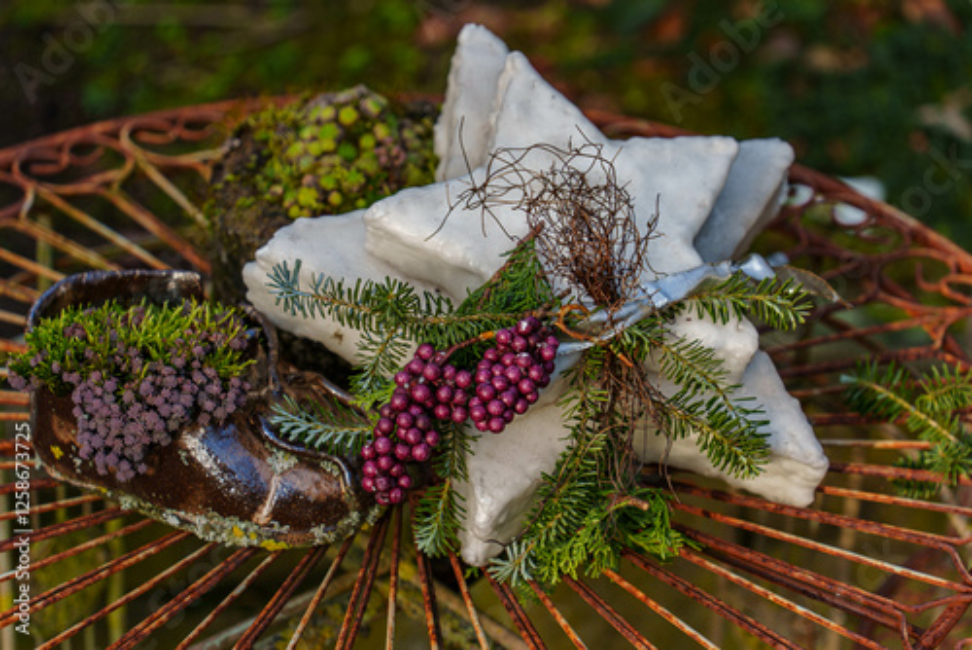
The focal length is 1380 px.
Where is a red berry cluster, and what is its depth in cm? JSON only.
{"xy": [453, 401], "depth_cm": 64.8}
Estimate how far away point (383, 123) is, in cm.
83.0
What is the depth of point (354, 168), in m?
0.813
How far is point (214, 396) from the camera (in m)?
0.677
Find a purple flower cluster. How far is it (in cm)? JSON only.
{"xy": [142, 386], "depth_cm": 66.1}
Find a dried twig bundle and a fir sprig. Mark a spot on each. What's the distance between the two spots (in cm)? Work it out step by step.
Dried twig bundle: pixel (570, 215), depth ~ 69.0 cm
Fir sprig: pixel (590, 493), depth ~ 67.8 cm
Offset across the image ~ 13.8 cm
Depth offset = 69.0 - 67.8 = 1.2 cm
Total distance = sqrt(offset across the image**2 + depth offset**2) = sqrt(13.8**2 + 1.2**2) = 13.9 cm
